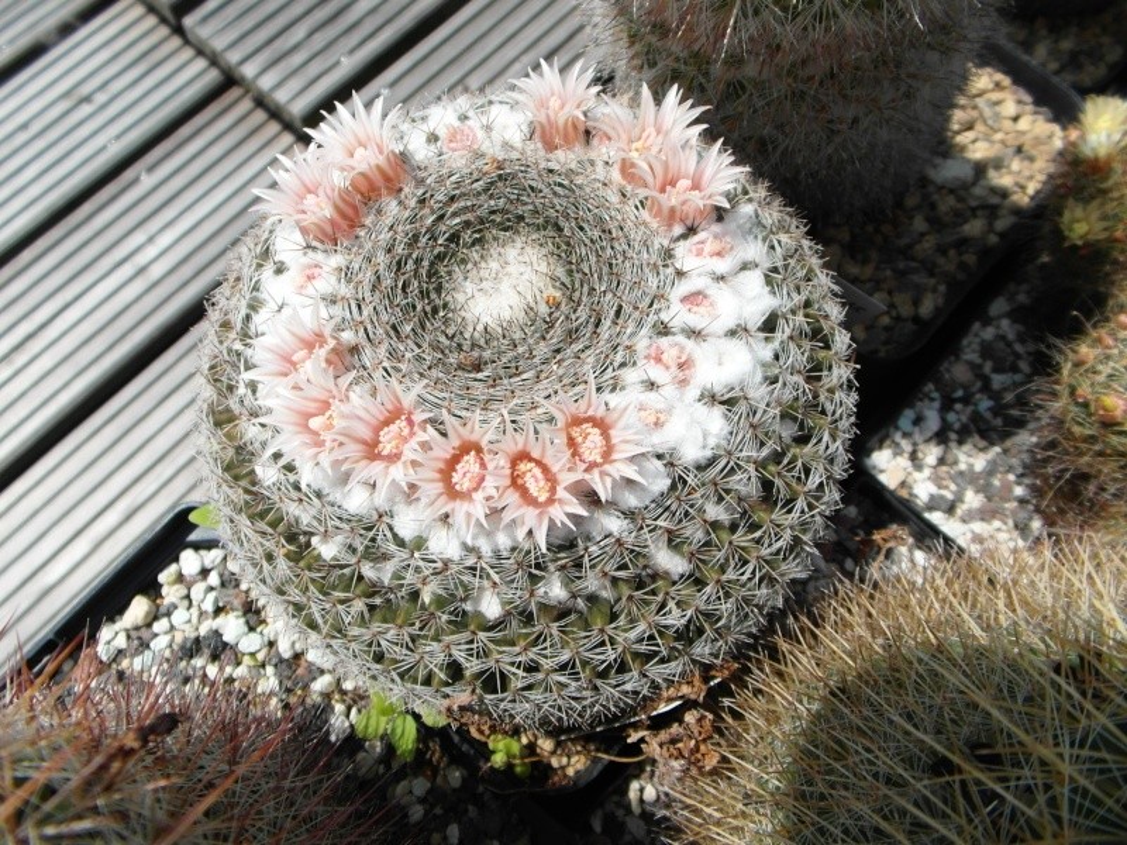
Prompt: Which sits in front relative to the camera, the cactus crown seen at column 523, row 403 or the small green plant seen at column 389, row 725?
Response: the cactus crown

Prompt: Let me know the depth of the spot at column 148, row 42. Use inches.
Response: 14.8 in

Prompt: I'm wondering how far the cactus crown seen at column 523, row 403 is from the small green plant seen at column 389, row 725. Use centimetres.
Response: 11.2 cm

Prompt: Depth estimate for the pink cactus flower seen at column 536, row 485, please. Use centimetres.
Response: 20.8 cm

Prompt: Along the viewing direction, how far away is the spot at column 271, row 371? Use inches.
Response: 8.6 in

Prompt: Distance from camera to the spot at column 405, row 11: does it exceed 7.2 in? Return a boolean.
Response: true

